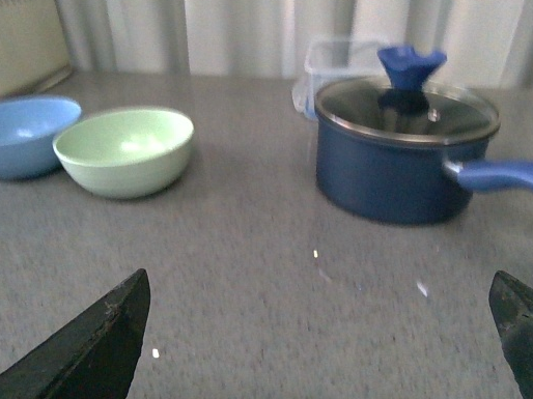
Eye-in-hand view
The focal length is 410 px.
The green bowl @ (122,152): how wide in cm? 12.0
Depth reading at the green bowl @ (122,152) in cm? 47.0
